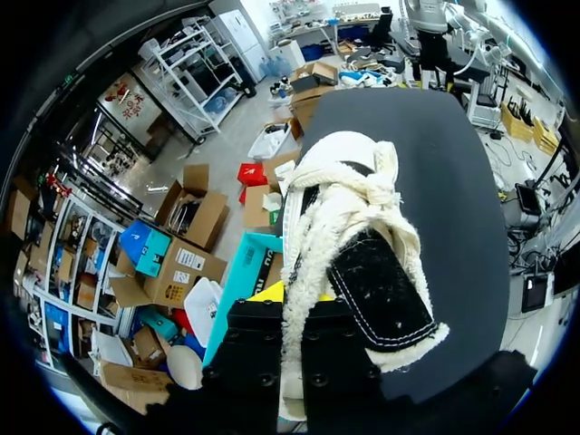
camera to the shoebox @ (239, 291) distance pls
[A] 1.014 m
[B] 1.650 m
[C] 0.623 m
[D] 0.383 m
D
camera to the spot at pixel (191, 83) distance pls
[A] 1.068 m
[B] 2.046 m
B
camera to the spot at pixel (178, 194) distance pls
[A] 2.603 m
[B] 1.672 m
B
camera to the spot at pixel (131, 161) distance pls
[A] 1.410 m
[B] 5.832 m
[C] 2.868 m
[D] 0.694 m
C
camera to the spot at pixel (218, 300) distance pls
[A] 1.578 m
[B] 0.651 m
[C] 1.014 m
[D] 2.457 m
C
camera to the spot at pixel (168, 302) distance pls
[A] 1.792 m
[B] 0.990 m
B
